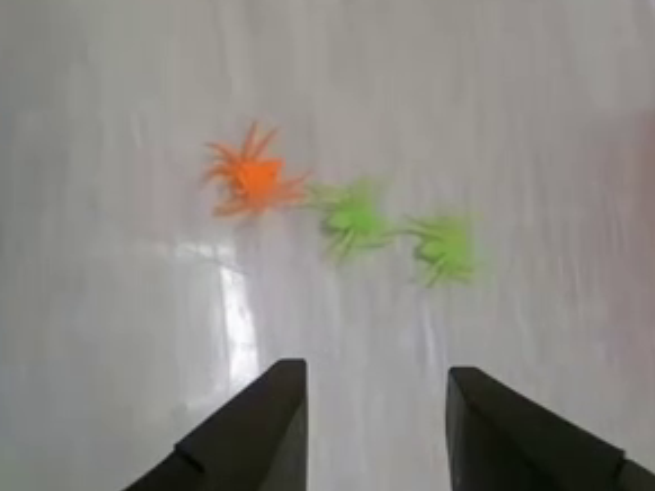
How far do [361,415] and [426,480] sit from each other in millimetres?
29

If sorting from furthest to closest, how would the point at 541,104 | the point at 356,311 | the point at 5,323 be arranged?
1. the point at 541,104
2. the point at 356,311
3. the point at 5,323

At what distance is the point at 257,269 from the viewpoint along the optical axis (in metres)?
0.22

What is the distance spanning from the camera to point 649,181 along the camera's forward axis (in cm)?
29.1

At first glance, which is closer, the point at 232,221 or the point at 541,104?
the point at 232,221

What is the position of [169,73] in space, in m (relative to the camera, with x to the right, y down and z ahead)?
(-0.050, -0.054, 0.230)

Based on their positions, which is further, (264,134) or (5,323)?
(264,134)

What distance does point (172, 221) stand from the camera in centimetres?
21.7

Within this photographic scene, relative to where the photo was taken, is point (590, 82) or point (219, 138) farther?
point (590, 82)

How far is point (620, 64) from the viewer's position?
0.989 feet

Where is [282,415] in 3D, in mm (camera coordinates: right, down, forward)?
(-5, 20, 84)

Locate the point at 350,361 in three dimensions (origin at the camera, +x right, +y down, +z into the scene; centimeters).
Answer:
(0.7, 3.6, 22.6)

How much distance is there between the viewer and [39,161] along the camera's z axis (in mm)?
209

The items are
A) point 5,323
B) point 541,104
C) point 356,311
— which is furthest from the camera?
point 541,104

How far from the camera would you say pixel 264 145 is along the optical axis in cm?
23.5

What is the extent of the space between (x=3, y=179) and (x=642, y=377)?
0.732 feet

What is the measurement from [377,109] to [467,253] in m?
0.06

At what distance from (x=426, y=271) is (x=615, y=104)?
11.6 centimetres

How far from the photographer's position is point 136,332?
8.08 inches

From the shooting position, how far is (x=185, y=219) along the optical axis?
21.9cm

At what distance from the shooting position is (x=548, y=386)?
0.812 feet

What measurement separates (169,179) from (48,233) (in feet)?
0.13

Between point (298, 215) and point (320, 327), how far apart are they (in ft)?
0.12
